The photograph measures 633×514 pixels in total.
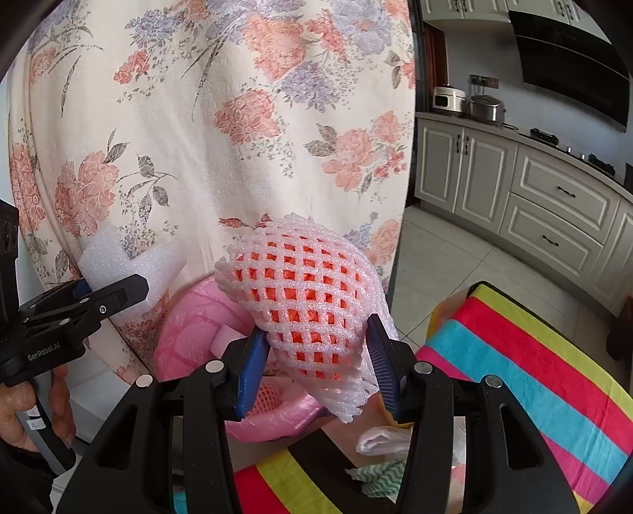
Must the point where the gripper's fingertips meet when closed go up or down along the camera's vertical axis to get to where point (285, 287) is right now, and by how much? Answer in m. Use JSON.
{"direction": "up", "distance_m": 0.025}

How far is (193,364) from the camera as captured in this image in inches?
11.85

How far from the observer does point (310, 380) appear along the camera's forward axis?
0.110 m

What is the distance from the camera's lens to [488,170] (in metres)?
1.180

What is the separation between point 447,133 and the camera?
131.1 cm

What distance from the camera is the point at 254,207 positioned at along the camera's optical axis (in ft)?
1.039

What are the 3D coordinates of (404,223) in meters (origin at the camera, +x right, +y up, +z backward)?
(0.649, 0.286, -1.733)

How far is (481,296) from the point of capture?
34.1 centimetres

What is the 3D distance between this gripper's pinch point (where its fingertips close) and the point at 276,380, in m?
0.294

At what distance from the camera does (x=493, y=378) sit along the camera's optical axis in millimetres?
62

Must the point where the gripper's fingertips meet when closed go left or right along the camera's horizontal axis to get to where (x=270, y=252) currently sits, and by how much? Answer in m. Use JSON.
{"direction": "left", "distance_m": 0.023}

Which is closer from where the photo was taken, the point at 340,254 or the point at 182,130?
the point at 340,254

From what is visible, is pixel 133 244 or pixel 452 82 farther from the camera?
pixel 452 82

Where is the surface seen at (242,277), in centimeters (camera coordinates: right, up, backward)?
(-3.5, -0.8, -11.0)

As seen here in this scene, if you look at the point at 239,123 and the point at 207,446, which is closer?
the point at 207,446

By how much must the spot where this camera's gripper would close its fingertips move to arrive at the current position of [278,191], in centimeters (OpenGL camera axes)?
(-5.3, 12.7, -17.9)

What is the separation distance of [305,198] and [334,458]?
0.347 meters

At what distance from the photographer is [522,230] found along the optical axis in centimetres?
113.2

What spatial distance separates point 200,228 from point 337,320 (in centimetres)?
28.0

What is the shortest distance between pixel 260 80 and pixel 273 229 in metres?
0.226

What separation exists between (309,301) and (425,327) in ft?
3.515

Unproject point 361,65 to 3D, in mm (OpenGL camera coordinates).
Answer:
(73, 322, -302)

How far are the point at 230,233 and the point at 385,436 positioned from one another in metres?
0.327

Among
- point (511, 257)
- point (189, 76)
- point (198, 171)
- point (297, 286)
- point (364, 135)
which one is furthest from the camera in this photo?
point (511, 257)

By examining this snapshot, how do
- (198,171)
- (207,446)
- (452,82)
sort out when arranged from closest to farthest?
(207,446)
(198,171)
(452,82)

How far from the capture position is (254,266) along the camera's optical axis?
0.110 meters

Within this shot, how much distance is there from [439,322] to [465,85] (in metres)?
2.029
